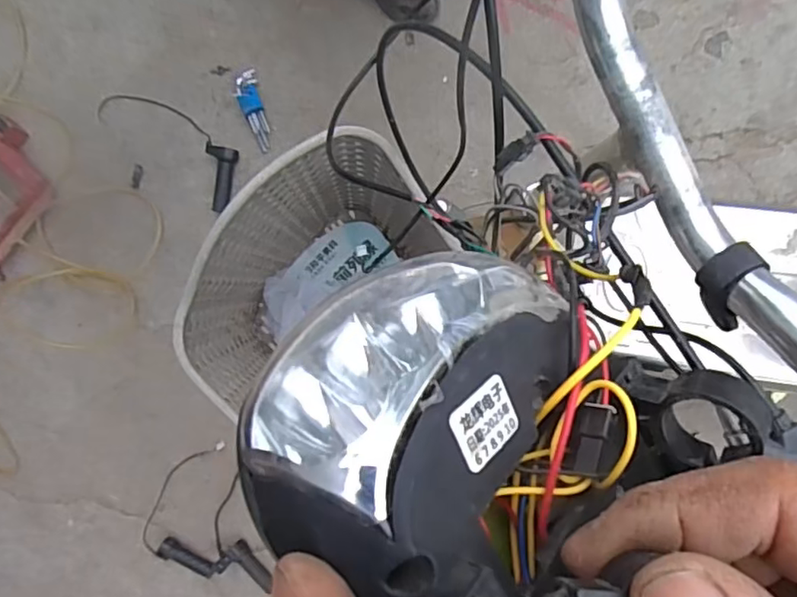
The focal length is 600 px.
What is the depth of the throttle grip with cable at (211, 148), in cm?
130.3
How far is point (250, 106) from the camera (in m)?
1.279
